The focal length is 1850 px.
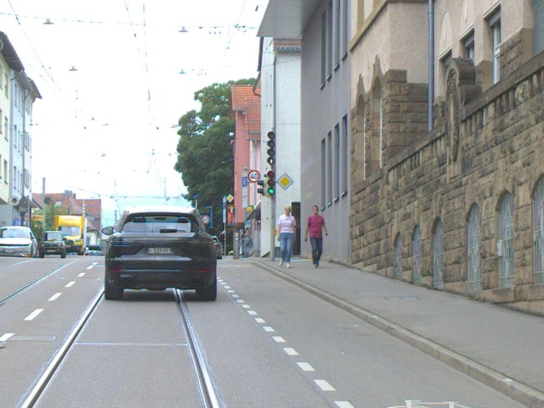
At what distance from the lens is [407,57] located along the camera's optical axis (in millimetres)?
42970

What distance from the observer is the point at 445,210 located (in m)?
36.4

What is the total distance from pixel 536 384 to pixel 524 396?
0.29 m

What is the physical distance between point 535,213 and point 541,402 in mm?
12155

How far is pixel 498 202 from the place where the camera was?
30641 mm

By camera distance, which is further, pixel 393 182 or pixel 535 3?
pixel 393 182

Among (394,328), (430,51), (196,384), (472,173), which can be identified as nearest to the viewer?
(196,384)

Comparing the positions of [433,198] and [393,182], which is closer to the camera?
[433,198]

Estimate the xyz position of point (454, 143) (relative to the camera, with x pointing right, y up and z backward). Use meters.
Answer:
(3.47, 1.15, -35.55)

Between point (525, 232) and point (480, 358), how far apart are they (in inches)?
393

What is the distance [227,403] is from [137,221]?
1654 cm

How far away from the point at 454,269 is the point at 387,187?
10137mm

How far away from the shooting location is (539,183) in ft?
89.7

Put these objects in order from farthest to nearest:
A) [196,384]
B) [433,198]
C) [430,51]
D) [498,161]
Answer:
[430,51], [433,198], [498,161], [196,384]

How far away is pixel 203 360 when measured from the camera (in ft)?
63.3

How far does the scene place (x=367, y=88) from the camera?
50.5 m

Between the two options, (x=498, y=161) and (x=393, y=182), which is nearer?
(x=498, y=161)

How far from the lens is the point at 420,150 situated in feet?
131

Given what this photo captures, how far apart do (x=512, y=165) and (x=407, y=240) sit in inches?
506

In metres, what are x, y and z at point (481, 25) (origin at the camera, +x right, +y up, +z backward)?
(4.35, 3.70, -38.88)

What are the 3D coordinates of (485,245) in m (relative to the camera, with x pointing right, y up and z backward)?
(3.70, -0.71, -32.26)

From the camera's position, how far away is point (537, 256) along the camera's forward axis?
27.3m

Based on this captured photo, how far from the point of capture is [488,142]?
31590 mm
